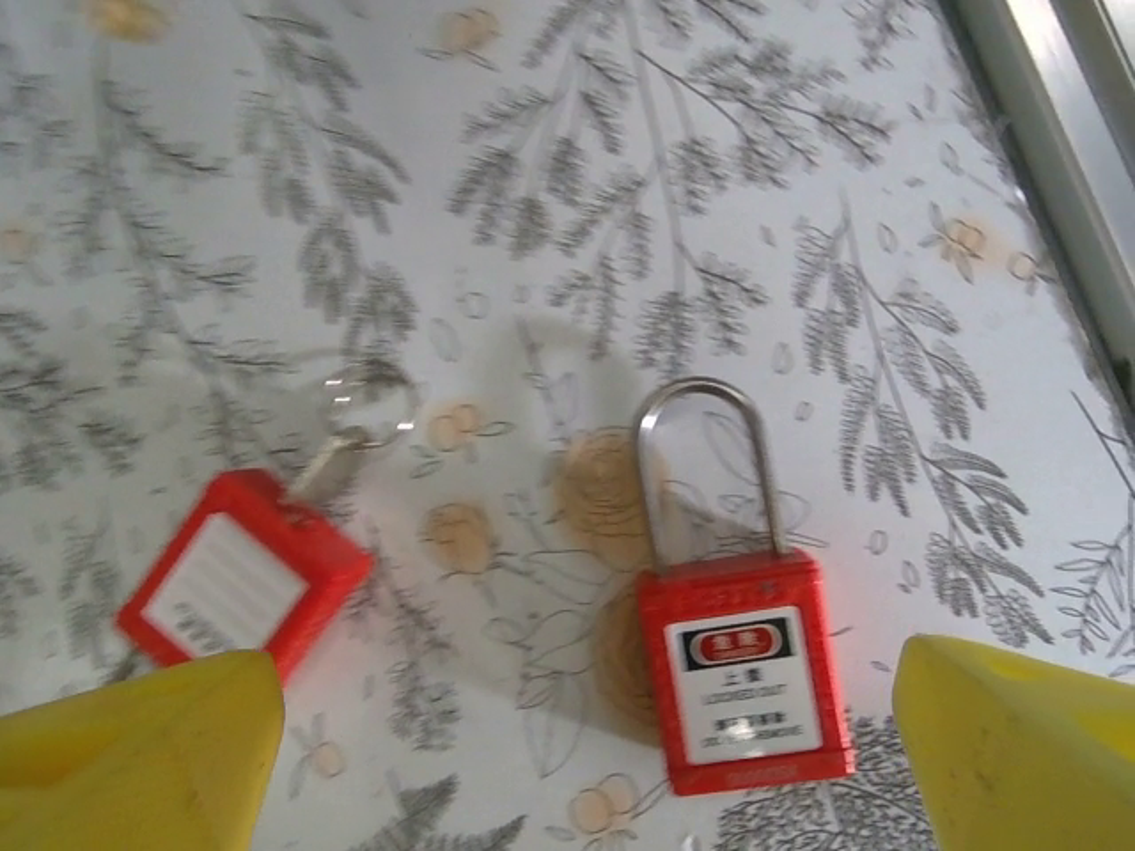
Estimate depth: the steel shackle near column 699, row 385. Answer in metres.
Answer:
0.157 m.
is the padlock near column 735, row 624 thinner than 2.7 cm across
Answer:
No.
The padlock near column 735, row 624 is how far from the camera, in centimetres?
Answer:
14.3 cm.
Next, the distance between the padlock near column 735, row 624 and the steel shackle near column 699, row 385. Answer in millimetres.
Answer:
52 mm.
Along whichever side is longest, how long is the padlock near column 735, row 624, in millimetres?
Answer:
88 mm.
